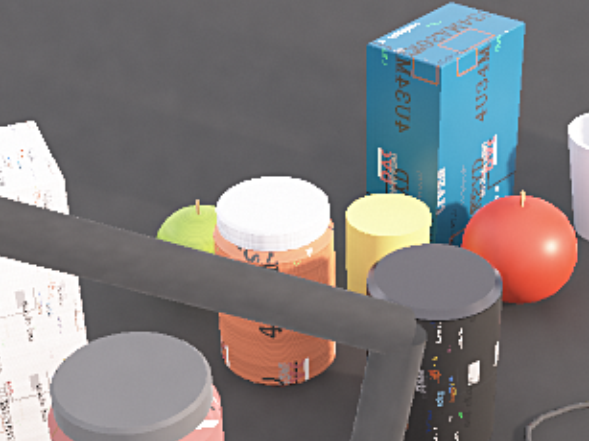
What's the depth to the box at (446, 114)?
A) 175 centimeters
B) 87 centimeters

B) 87 centimeters

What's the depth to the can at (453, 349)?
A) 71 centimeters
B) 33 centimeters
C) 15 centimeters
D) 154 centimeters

A) 71 centimeters

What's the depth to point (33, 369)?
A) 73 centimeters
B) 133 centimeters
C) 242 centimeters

A) 73 centimeters

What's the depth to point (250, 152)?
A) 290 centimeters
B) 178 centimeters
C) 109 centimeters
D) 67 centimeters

C) 109 centimeters

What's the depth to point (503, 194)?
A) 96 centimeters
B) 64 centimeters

A) 96 centimeters

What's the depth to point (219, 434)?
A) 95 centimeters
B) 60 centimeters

B) 60 centimeters

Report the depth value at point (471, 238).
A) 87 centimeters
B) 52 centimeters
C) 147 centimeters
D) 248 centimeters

A) 87 centimeters

